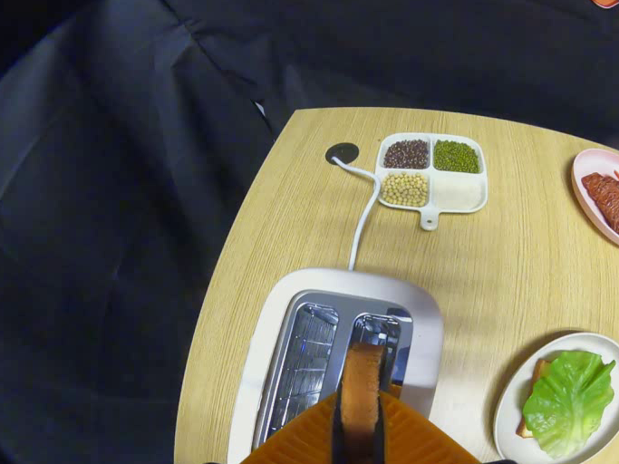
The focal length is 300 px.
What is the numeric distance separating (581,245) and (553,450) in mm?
318

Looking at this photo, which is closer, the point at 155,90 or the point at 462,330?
the point at 462,330

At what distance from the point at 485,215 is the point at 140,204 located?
73.3cm

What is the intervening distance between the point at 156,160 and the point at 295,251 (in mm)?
523

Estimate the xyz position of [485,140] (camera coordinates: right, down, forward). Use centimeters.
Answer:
(29.6, -20.2, 43.9)

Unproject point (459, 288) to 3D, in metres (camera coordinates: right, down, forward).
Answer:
(0.181, 0.075, 0.320)

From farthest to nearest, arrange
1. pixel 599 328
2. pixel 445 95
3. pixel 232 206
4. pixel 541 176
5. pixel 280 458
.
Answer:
pixel 232 206 > pixel 445 95 > pixel 541 176 > pixel 599 328 > pixel 280 458

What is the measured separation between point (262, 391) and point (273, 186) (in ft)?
1.347

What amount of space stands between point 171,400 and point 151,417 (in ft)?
0.295

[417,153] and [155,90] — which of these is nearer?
[417,153]

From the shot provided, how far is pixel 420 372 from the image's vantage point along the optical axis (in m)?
0.149

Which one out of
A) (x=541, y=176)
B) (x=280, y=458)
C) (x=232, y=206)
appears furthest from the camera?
(x=232, y=206)

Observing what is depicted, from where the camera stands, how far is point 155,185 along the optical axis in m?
0.702

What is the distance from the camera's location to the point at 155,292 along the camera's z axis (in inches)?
26.42

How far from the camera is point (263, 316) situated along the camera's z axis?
0.204 m

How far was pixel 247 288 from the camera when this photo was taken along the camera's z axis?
0.422m

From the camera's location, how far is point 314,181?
49.4 centimetres

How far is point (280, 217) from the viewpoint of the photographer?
47.7cm

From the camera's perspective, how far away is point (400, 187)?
0.415 metres

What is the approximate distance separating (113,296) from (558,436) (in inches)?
32.94

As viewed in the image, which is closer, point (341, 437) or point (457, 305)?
point (341, 437)

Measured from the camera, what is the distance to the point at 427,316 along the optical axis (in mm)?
166

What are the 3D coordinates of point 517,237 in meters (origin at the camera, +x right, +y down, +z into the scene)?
(0.274, -0.001, 0.328)
